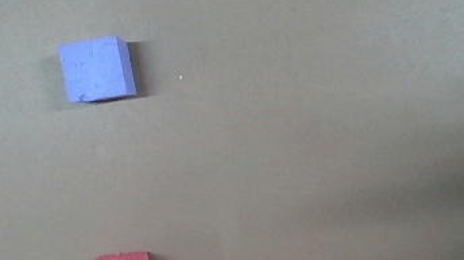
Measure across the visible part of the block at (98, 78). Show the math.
Physical size ≈ 6.1 cm
Edges: (92, 39), (102, 100)
Apparent size = sqrt((102 - 92)^2 + (100 - 39)^2) = 62 px
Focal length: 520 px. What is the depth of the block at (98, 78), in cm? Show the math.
Depth = focal length * physical size / apparent size = 520 * 6.1 / 62 = 51.2 cm
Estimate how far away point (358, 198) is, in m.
0.609
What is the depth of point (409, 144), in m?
0.597
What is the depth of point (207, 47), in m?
0.581
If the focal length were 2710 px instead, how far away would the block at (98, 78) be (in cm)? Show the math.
Depth = focal length * physical size / apparent size = 2710 * 6.1 / 62 = 266.6 cm
